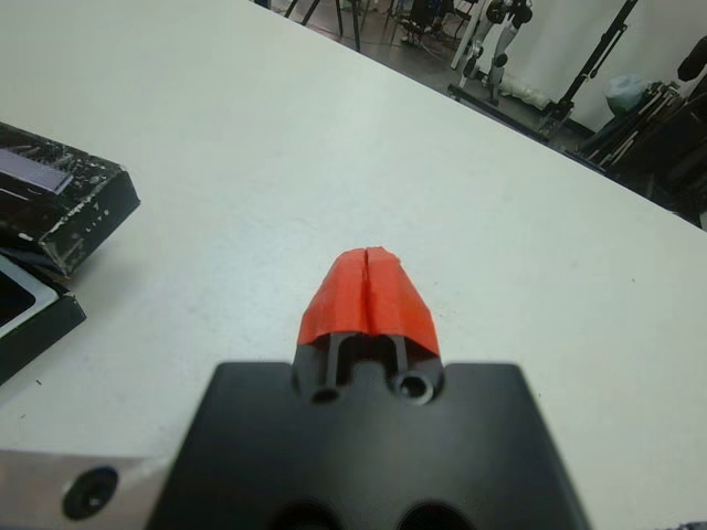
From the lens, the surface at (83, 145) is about 0.234 meters away.
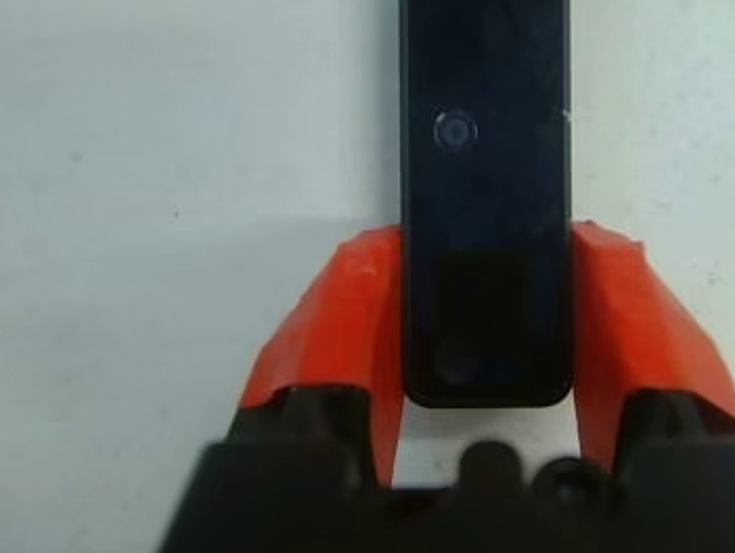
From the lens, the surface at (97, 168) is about 0.125 meters away.
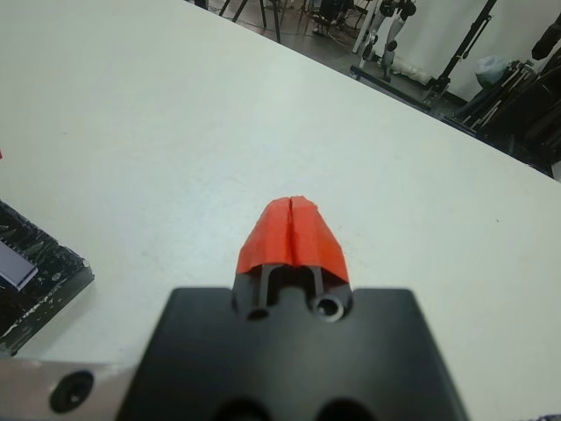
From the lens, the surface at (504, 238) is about 0.298 meters away.
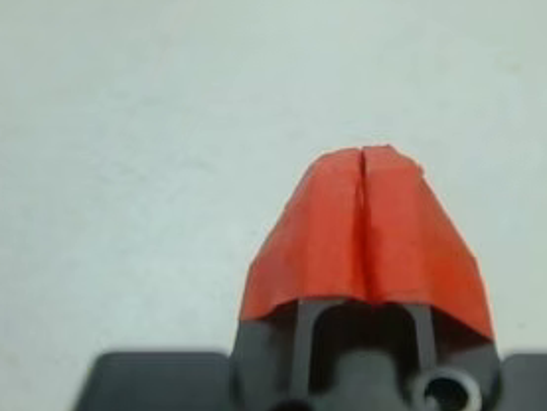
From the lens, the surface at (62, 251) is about 0.214 meters away.
